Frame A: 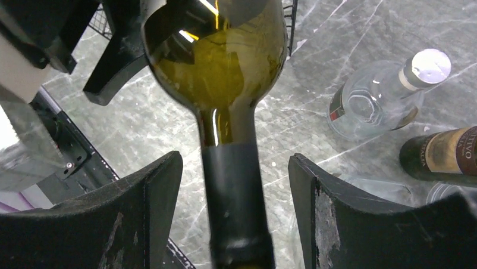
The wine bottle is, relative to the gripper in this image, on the right.
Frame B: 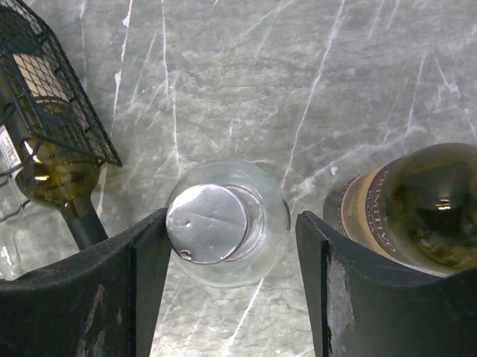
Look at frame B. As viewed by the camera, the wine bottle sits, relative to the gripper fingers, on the left.
